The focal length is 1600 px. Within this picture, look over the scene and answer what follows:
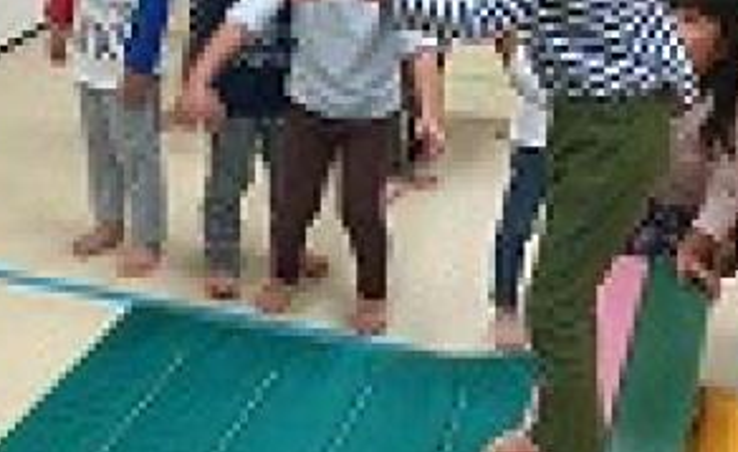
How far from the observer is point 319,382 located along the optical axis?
3.34 m

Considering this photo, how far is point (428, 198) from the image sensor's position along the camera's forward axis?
4554 millimetres

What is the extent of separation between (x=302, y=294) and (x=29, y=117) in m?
1.51

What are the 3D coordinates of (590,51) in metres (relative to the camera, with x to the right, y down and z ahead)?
(0.32, -0.25, 2.34)

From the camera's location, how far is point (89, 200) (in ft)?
14.1

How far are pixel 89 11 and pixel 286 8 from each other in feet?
1.68

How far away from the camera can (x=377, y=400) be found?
3294 millimetres

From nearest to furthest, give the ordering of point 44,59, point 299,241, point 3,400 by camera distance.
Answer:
point 3,400
point 299,241
point 44,59

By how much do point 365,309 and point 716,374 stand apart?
2.60 ft

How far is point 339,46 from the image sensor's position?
135 inches

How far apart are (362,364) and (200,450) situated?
53 cm

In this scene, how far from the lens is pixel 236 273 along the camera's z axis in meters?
3.88

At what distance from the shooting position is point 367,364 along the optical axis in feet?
11.3

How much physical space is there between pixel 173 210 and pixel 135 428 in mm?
1333

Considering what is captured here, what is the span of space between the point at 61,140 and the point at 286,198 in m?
1.35

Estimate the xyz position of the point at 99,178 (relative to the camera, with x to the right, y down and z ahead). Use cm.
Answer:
(-67, -12, 396)

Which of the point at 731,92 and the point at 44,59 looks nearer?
the point at 731,92

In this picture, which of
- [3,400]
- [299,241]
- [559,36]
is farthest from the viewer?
[299,241]

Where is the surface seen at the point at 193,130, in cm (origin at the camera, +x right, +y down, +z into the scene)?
(-53, -29, 480)

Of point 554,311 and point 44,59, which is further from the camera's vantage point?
point 44,59

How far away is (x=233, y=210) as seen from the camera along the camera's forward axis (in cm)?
384

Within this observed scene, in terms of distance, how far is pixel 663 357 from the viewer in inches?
122

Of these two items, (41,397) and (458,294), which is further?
(458,294)
